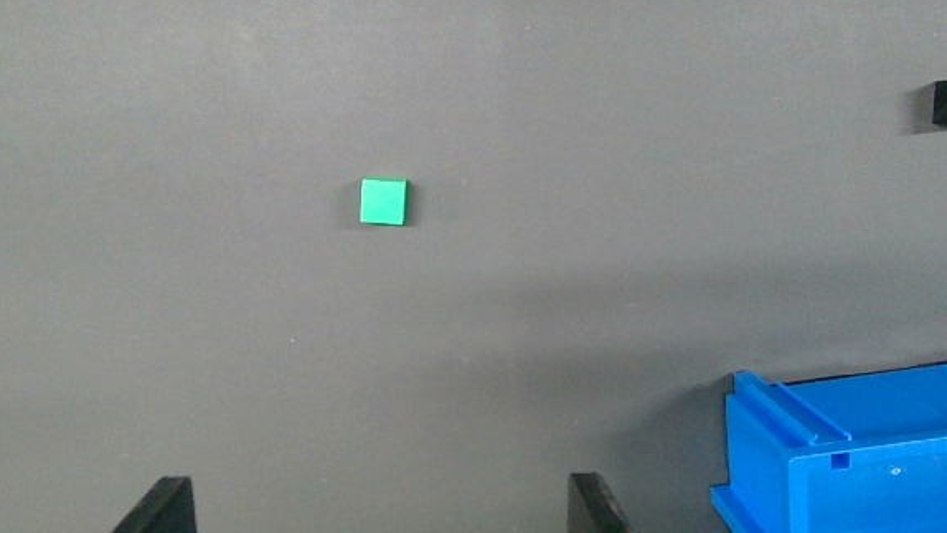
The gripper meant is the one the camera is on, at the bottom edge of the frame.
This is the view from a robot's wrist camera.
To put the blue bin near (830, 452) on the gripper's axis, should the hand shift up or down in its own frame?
In the gripper's frame, the vertical direction toward the blue bin near (830, 452) is down.
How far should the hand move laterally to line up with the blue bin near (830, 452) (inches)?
Should be 11.6 inches to the right.
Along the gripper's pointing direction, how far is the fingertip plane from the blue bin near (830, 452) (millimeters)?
I'd say 274 millimeters.
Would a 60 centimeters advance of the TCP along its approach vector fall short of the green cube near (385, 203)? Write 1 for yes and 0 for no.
0
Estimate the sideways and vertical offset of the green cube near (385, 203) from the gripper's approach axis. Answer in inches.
The gripper should go 0.9 inches to the left and 3.5 inches up.
